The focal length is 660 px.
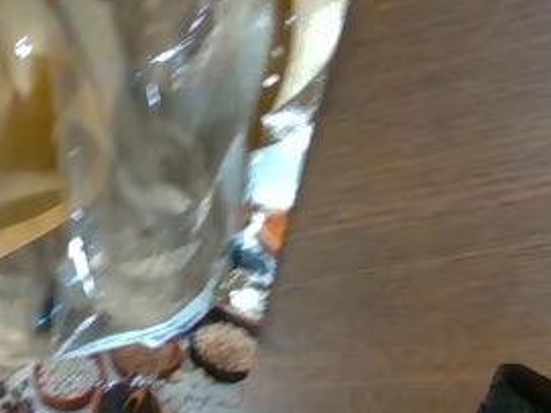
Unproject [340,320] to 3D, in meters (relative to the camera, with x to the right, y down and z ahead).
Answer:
(0.018, 0.033, 0.201)

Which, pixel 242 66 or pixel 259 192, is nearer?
pixel 242 66

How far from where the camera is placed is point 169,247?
0.137 meters

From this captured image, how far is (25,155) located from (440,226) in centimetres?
10.9

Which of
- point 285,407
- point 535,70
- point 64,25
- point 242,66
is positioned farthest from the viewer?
point 285,407

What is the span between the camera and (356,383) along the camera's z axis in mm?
215

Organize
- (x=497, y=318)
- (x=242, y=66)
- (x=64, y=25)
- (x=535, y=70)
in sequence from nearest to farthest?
(x=64, y=25) < (x=242, y=66) < (x=535, y=70) < (x=497, y=318)

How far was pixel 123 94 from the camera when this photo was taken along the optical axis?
4.55 inches

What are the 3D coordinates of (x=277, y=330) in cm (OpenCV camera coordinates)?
(0.0, 3.7, 20.3)

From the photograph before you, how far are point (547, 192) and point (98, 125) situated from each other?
114mm

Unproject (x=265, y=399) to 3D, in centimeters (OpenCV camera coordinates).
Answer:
(-0.4, 6.2, 22.0)

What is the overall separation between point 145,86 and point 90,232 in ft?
0.102

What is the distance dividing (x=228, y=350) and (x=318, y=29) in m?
0.102

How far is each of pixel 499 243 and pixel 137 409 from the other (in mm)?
108

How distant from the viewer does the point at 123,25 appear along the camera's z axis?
4.28 inches

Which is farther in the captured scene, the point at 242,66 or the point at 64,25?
the point at 242,66

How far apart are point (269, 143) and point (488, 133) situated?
53 millimetres

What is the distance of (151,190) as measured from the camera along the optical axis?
0.127 metres

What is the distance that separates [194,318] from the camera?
0.188m

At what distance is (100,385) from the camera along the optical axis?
0.599 feet

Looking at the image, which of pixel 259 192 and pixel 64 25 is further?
pixel 259 192

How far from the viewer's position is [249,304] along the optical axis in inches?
7.47

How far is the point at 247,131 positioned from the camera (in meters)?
0.140
